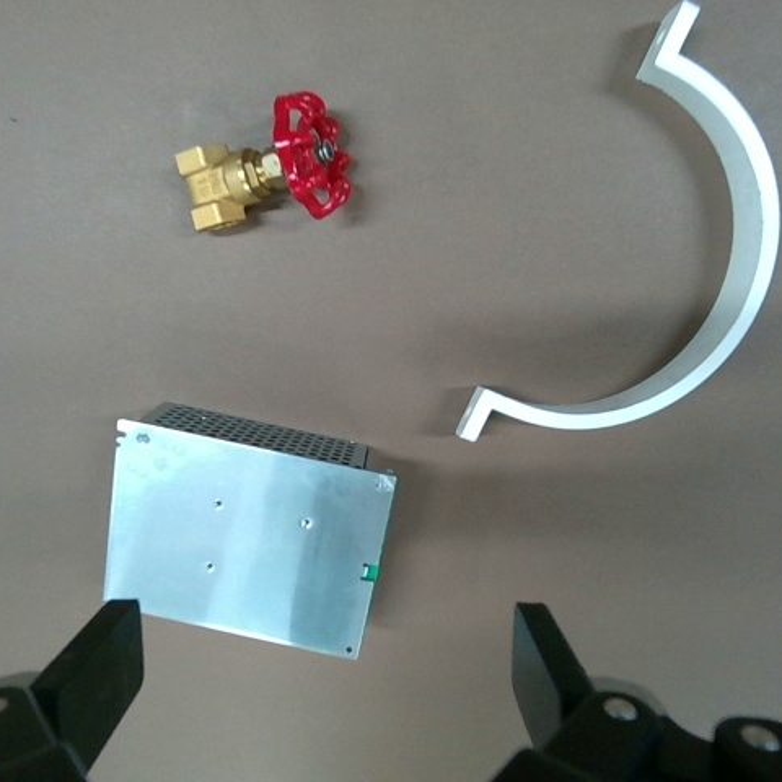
Would the gripper still be short of the white curved bracket at pixel (x=720, y=311) after advancing 6.9 inches in the direction it points? Format: JSON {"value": false}
Where's the red-handled brass valve at pixel (x=269, y=166) relative to you, gripper frame, all three ways? Use inches. Format: JSON Positive means right and down and forward. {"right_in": -1.2, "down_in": -5.9, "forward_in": 4.6}
can u tell if the box at pixel (x=250, y=546) is left or right of gripper
Format: JSON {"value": "left"}
Along the approach direction, how far is the box at pixel (x=250, y=546) past the fingertips? Use inches. Format: JSON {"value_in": 5.2}
How far must the arm move sideways so the gripper is aligned with the white curved bracket at pixel (x=720, y=311)? Use inches. Format: JSON Count right as positive. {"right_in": 6.7}
